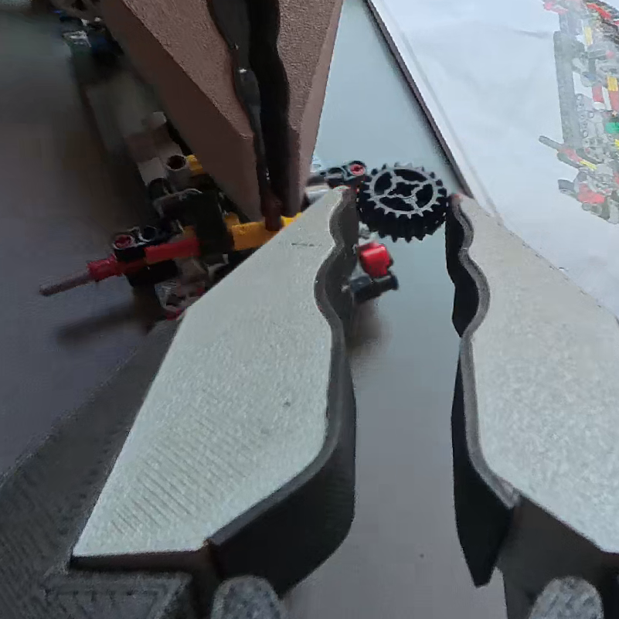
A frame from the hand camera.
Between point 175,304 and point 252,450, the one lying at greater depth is point 175,304.
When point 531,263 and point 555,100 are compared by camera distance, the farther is point 555,100.
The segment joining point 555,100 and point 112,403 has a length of 25.0 cm.
